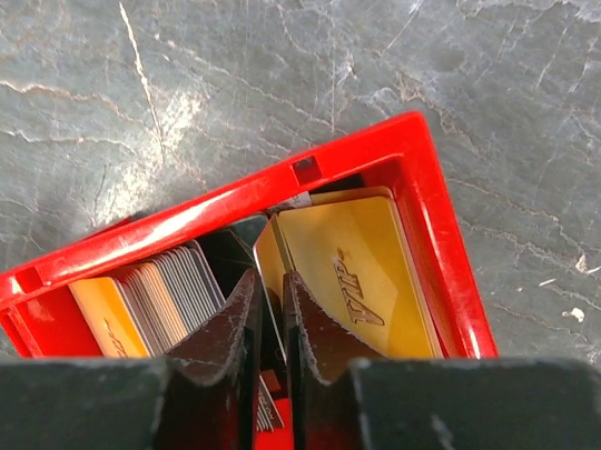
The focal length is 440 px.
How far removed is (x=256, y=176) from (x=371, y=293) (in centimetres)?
6.7

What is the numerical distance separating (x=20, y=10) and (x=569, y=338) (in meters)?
0.30

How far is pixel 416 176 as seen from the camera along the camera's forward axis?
0.12m

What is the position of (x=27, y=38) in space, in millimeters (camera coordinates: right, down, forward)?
(-121, -83, 186)

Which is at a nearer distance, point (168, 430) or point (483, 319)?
point (168, 430)

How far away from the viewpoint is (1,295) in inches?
5.08

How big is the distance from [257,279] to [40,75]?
0.14m

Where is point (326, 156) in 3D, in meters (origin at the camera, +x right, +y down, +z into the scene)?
(0.007, -0.019, 0.123)

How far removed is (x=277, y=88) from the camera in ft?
0.63

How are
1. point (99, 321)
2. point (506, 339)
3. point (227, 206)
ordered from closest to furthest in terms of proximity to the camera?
1. point (227, 206)
2. point (99, 321)
3. point (506, 339)

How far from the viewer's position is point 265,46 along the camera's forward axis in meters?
0.19

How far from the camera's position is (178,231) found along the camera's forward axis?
128mm

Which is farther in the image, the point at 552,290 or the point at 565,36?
the point at 552,290

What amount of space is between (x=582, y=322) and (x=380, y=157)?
0.16 metres

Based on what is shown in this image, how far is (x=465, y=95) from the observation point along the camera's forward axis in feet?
0.64

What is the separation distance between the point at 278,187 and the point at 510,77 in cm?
13.2

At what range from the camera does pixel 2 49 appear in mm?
186

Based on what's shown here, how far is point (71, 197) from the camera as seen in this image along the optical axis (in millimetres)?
200

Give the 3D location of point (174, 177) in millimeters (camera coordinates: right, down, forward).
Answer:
(-59, -22, 199)

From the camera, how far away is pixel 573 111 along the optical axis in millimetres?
199

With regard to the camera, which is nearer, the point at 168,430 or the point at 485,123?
the point at 168,430

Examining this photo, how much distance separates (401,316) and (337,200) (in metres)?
0.05

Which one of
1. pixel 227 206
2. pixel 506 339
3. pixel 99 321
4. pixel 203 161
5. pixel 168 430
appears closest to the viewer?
pixel 168 430
